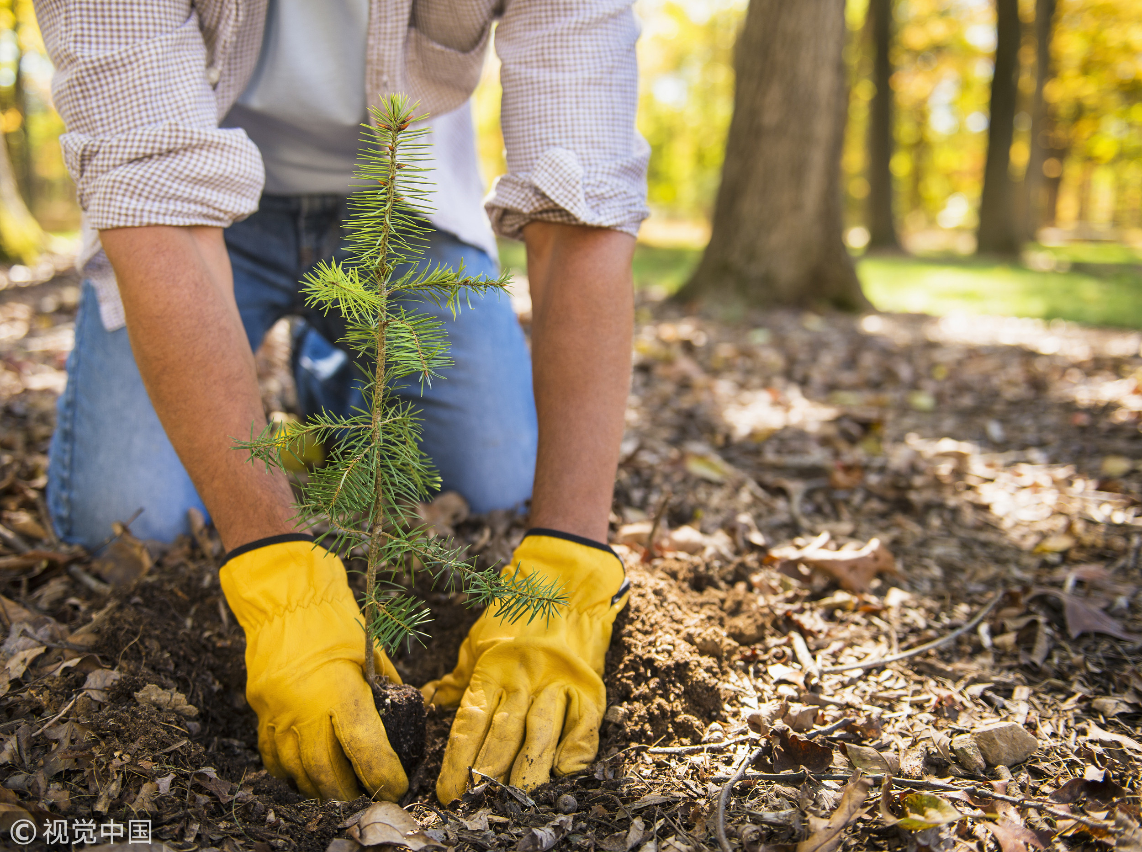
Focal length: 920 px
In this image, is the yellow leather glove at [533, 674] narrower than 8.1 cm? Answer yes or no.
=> no
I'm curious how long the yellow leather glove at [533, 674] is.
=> ~22.4 cm
